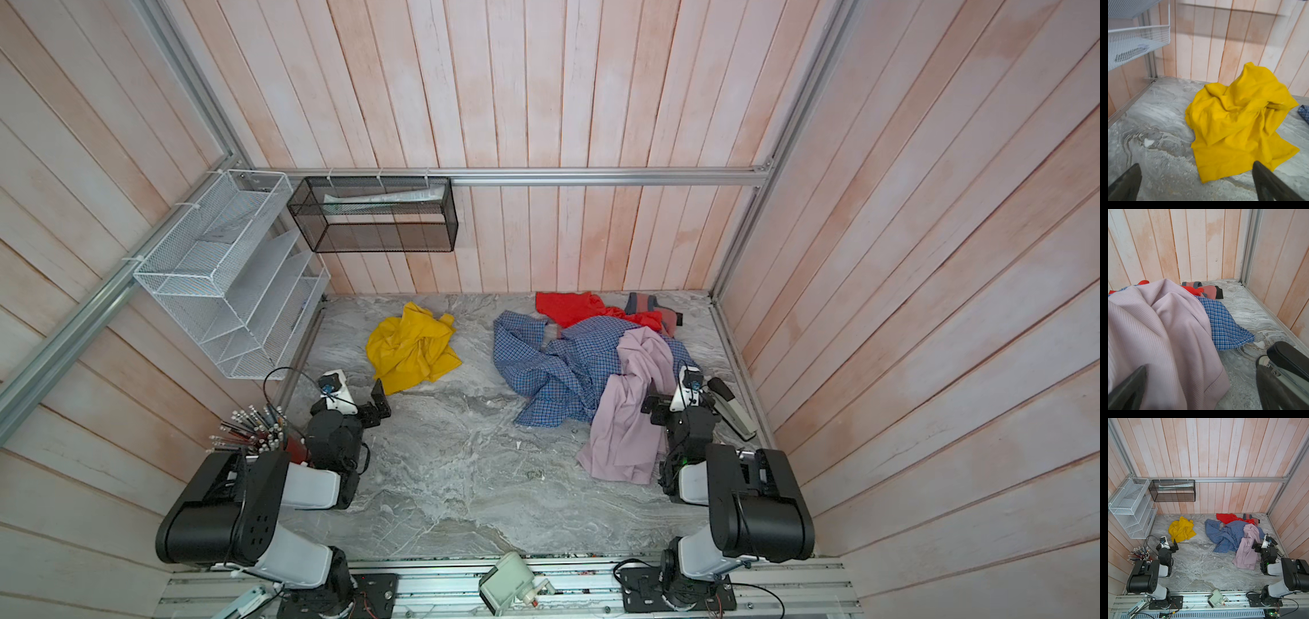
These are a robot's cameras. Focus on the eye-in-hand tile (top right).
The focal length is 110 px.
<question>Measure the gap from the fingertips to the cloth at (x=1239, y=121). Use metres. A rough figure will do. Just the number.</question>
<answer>0.12</answer>
